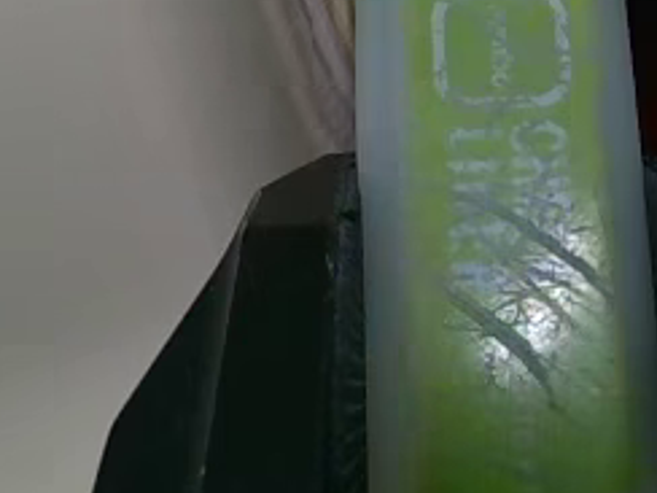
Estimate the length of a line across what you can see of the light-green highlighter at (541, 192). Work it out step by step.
Physical size ≈ 2.2 cm
Edges: (363, 197), (643, 190)
Apparent size = √((643 - 363)² + (197 - 190)²) = 280 px
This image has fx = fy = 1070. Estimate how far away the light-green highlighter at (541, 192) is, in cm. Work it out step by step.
Distance from the camera = focal length · physical size / apparent size = 1070 · 2.2 / 280 = 8.4 cm
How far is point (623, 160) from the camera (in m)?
0.085
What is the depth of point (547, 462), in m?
0.078
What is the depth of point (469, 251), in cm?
8.2
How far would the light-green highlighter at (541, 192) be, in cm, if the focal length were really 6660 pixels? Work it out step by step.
Distance from the camera = focal length · physical size / apparent size = 6660 · 2.2 / 280 = 52.3 cm
